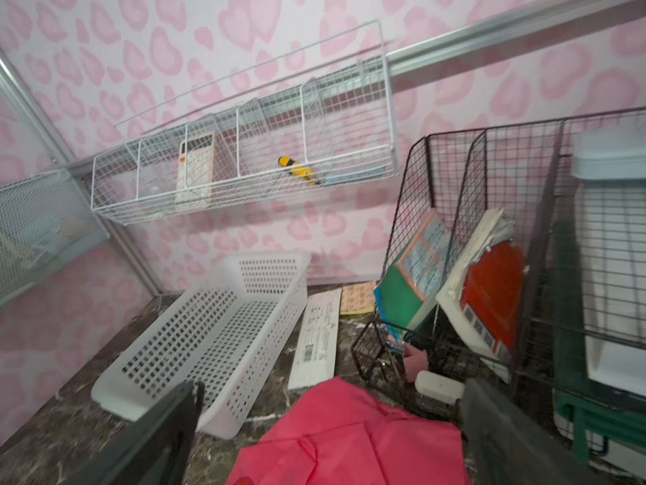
the surface at column 628, row 296 distance to camera: 19.0 cm.
Euclidean distance the surface at column 18, row 379 to the surface at column 628, row 296: 101.5 cm.
the surface at column 18, row 379 depth from viewpoint: 60.6 cm.
sensor-to-surface at column 296, row 420 distance: 38.2 cm.
